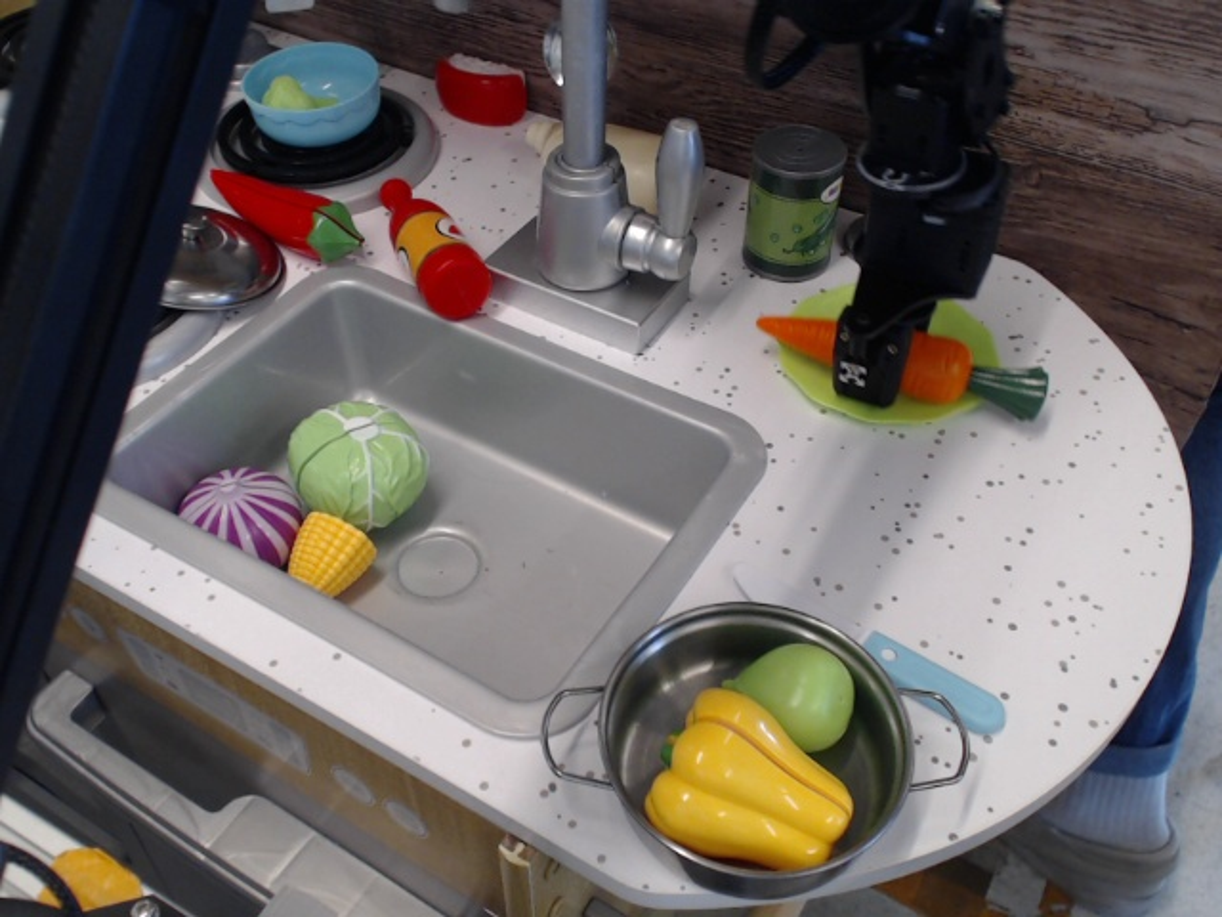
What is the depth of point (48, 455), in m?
0.164
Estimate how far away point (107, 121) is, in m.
0.147
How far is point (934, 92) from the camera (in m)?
0.407
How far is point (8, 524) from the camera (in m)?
0.164
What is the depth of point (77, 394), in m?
0.163
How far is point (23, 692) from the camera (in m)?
0.181
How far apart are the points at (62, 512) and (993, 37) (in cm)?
34.0
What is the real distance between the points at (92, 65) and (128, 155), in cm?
1.2
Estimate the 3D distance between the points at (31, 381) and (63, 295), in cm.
1.3
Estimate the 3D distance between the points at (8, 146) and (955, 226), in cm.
35.6
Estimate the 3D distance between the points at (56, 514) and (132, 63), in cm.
6.6
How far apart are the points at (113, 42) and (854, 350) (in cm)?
35.2
